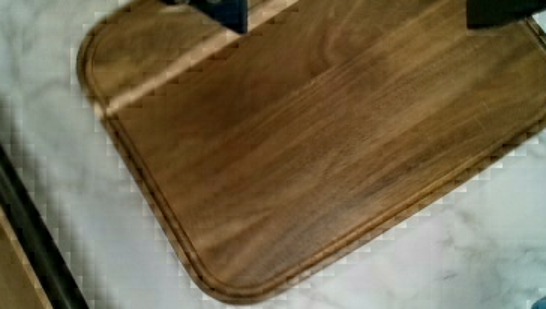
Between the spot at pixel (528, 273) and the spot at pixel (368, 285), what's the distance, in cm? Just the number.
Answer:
14.2
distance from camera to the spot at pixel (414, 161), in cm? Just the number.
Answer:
41.5
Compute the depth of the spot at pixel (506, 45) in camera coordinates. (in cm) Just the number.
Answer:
43.4
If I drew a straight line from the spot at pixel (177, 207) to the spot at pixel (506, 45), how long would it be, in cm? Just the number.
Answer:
33.6
